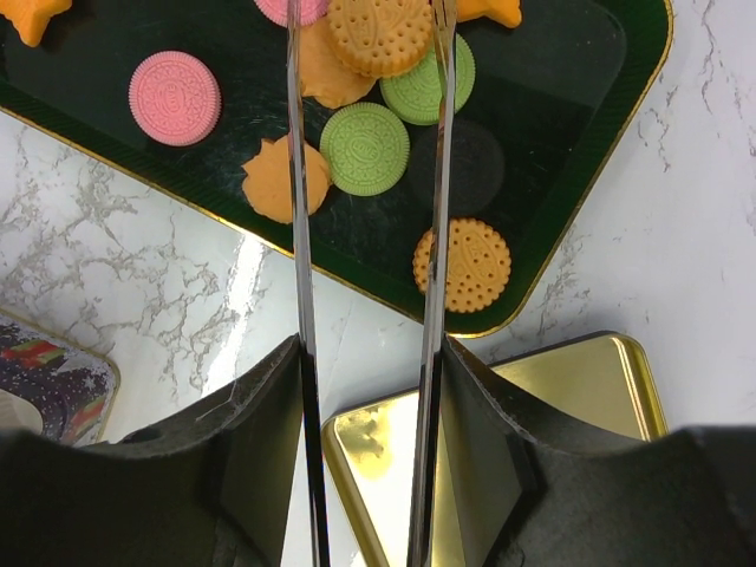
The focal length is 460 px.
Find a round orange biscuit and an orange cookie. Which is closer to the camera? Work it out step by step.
Round orange biscuit: at (379, 36), depth ≈ 20.0 cm
Orange cookie: at (478, 271), depth ≈ 22.8 cm
Comparison: 20.0 < 22.8
Closer to the camera: round orange biscuit
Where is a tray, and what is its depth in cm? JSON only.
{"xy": [562, 82], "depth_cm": 22.2}
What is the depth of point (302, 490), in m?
0.270
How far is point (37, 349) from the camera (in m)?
0.241
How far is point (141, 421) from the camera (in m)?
0.268
